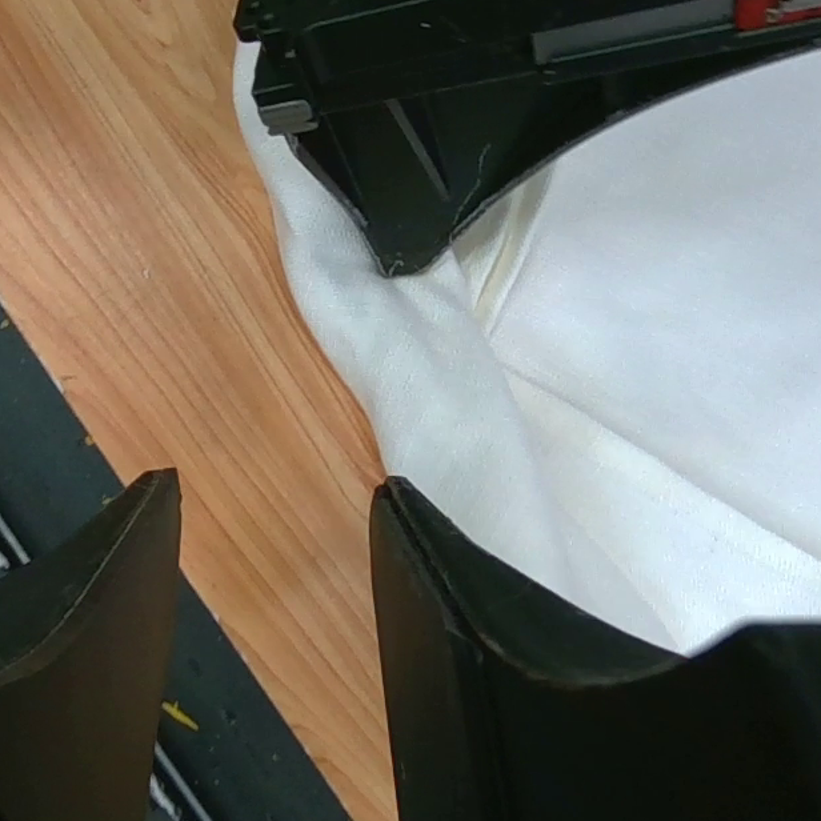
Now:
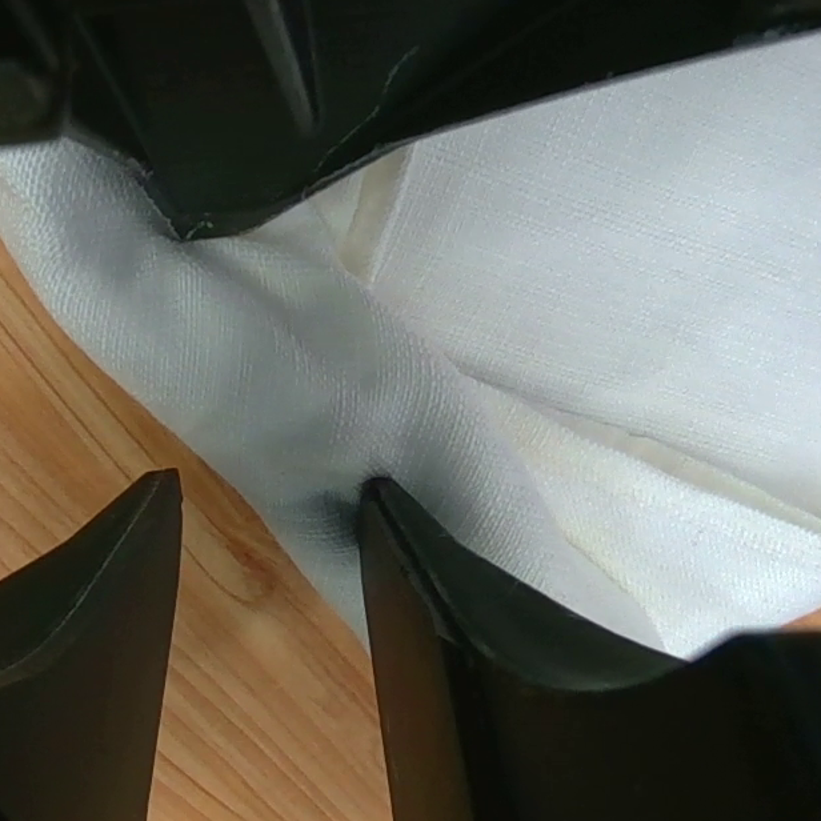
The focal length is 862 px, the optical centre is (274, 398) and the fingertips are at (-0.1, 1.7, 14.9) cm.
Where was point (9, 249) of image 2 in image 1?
[282, 262]
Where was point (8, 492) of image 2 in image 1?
[225, 422]
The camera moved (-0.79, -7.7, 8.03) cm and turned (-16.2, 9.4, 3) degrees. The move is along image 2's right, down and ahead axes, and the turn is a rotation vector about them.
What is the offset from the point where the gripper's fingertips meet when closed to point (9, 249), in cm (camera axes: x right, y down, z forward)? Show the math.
Same point in image 1: (282, 262)
Lens distortion: small
Corrected for the turn = (282, 262) rotated by (16.2, -9.4, -3) degrees = (118, -8)
Disparity in y = -8 - 249 = -257 px
Pixels from centre = -8 - 398 = -406 px
Depth = (focal length * move down - pixels from centre * move ahead) / disparity = (862 * (-7.7) - (-406) * 8.03) / (-257) = (-6637.4 - (-3260.18)) / (-257) = -3377.22 / (-257) = 13.1 cm
Right of the camera = (x - centre x) * depth / focal length = (9 - 274) * 13.1 / 862 = -4.0 cm
Down from the camera = (y - centre y) * depth / focal length = (249 - 398) * 13.1 / 862 = -2.3 cm
Offset = (right, down, depth) - fingertips = (-4.0, -2.3, 13.1) - (-0.1, 1.7, 14.9) = (-3.9, -4.0, -1.8) cm
Between the fingers? no
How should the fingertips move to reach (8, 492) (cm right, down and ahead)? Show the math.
Same point in image 1: (225, 422)
Lens distortion: small
Corrected for the turn = (225, 422) rotated by (16.2, -9.4, -3) degrees = (70, 177)
Disparity in y = 177 - 492 = -315 px
Pixels from centre = 177 - 398 = -221 px
Depth = (focal length * move down - pixels from centre * move ahead) / disparity = (862 * (-7.7) - (-221) * 8.03) / (-315) = (-6637.4 - (-1774.63)) / (-315) = -4862.77 / (-315) = 15.4 cm
Right of the camera = (x - centre x) * depth / focal length = (8 - 274) * 15.4 / 862 = -4.8 cm
Down from the camera = (y - centre y) * depth / focal length = (492 - 398) * 15.4 / 862 = 1.7 cm
Offset = (right, down, depth) - fingertips = (-4.8, 1.7, 15.4) - (-0.1, 1.7, 14.9) = (-4.7, 0.0, 0.5) cm
Between the fingers? maybe
